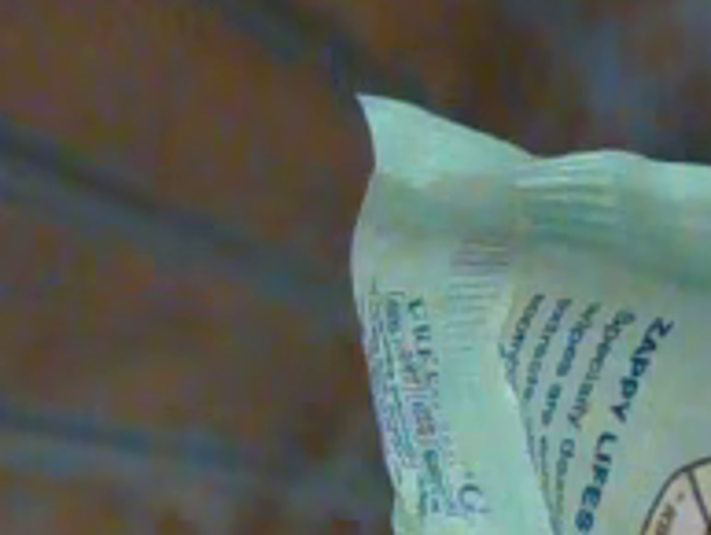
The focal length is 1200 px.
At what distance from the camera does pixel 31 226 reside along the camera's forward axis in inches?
6.88

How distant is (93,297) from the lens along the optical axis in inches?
7.40

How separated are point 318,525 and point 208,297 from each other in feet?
0.227

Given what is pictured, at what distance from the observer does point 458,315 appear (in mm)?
114

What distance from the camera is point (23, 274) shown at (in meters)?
0.178

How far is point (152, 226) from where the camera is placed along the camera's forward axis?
0.190 m

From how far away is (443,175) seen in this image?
11.9 cm

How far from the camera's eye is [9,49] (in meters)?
0.160

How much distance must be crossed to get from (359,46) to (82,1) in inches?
2.02

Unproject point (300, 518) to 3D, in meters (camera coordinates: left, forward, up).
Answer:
(0.009, 0.247, -0.049)

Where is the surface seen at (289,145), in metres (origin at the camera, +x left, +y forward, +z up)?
(0.009, 0.202, 0.020)

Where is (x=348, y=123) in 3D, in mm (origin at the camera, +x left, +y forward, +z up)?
(0, 209, 24)

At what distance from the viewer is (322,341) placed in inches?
9.02

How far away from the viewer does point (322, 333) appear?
228 mm
